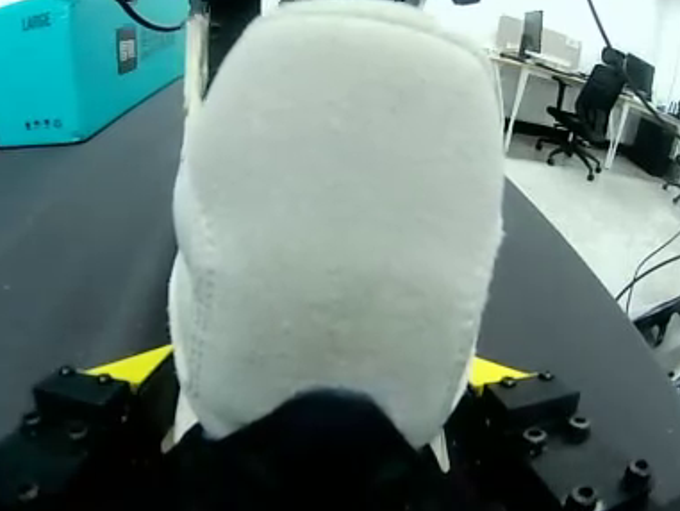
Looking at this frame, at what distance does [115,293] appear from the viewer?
0.15m

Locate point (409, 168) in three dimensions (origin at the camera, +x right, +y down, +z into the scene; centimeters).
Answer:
(1.0, -1.3, 5.4)

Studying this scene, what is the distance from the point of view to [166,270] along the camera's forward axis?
172 millimetres

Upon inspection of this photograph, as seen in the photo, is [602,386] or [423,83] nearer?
[423,83]

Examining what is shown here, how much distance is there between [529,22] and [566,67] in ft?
2.44

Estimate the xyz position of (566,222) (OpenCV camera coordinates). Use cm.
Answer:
(130.5, -15.8, 187.1)

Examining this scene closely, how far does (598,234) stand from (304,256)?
233.3 cm

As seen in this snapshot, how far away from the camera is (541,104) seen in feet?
9.75

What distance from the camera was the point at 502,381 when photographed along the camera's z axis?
0.08m

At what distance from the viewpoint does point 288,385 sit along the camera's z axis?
6.2 centimetres

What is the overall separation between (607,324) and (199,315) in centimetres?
21.3

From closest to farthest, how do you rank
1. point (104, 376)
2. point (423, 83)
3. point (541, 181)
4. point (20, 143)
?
point (423, 83) → point (104, 376) → point (20, 143) → point (541, 181)

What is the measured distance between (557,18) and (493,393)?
13.007 ft

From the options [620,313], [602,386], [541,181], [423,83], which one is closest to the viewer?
[423,83]

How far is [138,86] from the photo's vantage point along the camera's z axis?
1.318 feet

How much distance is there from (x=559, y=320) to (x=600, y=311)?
0.127ft

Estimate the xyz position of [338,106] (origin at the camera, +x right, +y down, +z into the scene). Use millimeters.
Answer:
(0, -21, 52)

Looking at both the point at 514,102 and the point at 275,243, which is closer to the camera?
the point at 275,243

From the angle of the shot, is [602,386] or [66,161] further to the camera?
[66,161]

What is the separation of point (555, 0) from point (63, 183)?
13.013 feet

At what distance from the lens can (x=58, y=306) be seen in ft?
0.45

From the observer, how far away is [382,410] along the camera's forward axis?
0.06 metres

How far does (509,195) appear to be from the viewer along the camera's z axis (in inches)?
11.65
